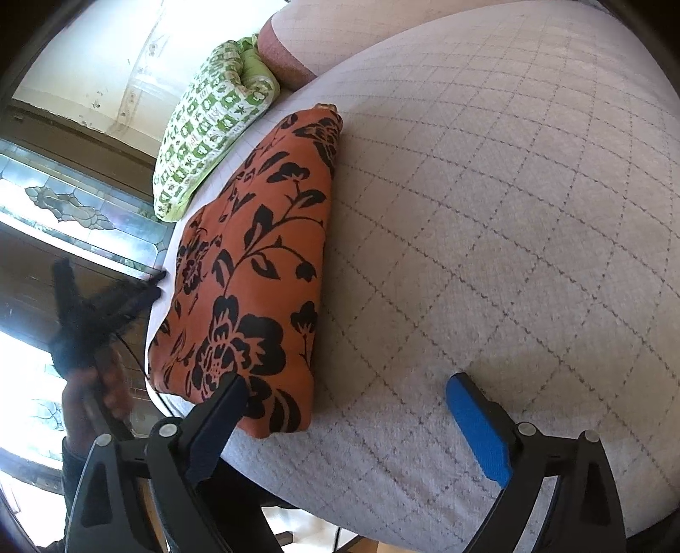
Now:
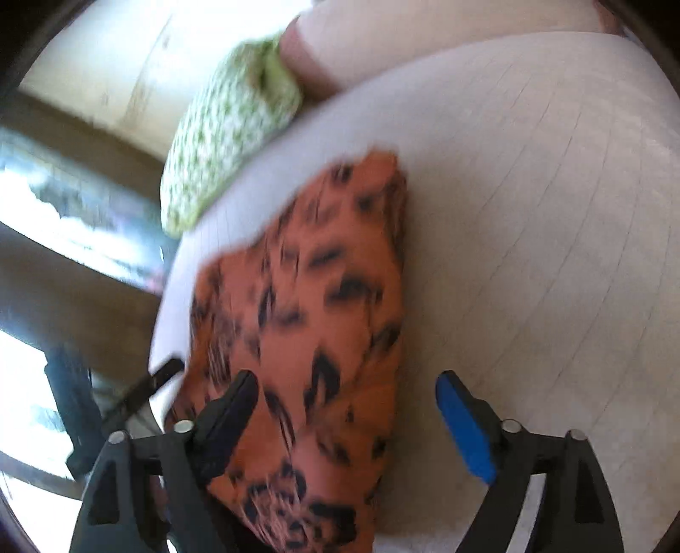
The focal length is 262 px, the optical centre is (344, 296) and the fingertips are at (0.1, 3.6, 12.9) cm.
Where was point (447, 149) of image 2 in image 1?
[384, 100]
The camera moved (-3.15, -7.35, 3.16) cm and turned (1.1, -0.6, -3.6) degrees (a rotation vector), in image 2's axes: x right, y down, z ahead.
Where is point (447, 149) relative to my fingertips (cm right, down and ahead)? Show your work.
Match in image 1: (384, 100)
Lens distortion: too large to triangulate
Depth ≈ 19.1 cm
Right of the camera ≈ 9.1 cm
Down from the camera ≈ -13.0 cm
From the fingertips = (right, down, depth) − fingertips = (9.1, -13.0, 19.1) − (0.1, 3.6, 12.9) = (9.0, -16.6, 6.2) cm
Between the fingers? no
